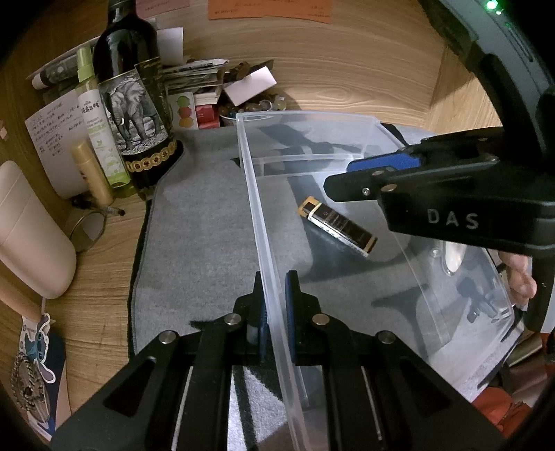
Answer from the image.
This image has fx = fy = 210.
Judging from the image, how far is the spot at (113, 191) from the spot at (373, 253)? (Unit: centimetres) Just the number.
32.4
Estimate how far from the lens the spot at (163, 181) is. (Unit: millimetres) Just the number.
201
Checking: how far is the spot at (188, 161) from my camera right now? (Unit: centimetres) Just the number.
22.9
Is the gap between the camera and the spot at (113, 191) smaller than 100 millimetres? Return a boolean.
false
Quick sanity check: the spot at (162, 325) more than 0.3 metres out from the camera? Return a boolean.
false
